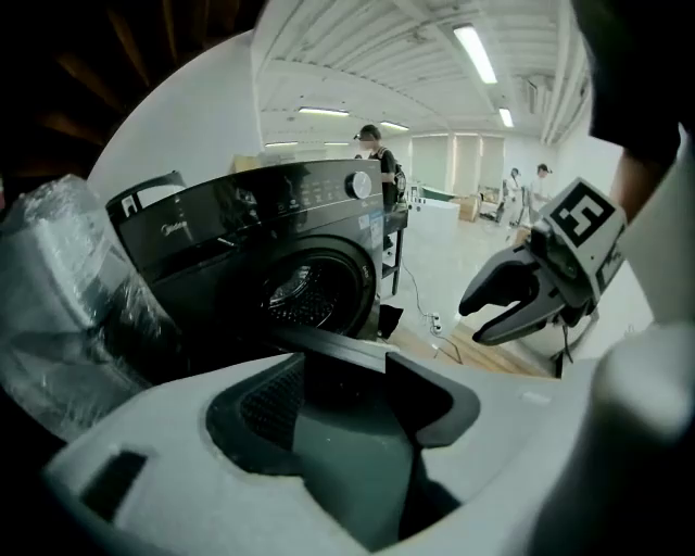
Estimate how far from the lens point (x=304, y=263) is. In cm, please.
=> It's 37.6 centimetres away.
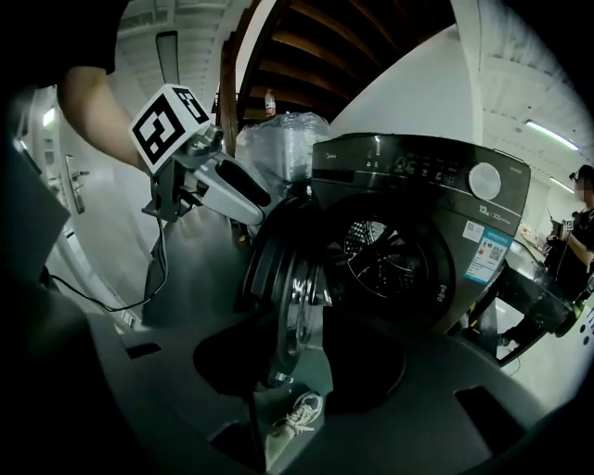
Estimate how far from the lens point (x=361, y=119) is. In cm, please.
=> It's 131.8 centimetres away.
